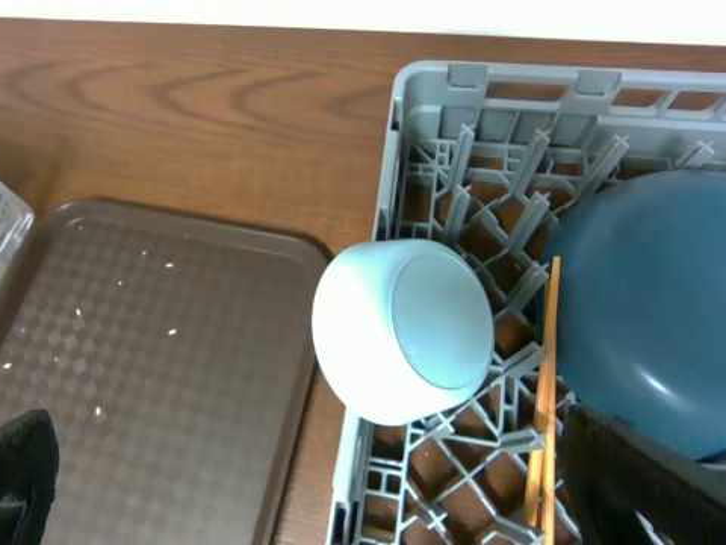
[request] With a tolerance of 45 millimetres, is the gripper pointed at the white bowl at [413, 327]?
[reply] Nope.
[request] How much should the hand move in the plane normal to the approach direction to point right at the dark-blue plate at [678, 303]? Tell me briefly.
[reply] It's 220 millimetres to the right and 69 millimetres down.
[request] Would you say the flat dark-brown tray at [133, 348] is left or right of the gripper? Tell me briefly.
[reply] Left, as far as I can tell.
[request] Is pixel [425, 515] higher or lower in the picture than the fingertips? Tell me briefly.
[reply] In the picture, pixel [425, 515] appears lower than the fingertips.
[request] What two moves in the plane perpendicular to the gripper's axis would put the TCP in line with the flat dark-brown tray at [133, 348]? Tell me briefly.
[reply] It's 156 millimetres to the left and 170 millimetres down.
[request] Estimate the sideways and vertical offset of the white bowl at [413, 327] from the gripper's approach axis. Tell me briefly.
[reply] Go 56 millimetres to the right and 69 millimetres down.
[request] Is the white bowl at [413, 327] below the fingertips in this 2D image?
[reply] Nope.
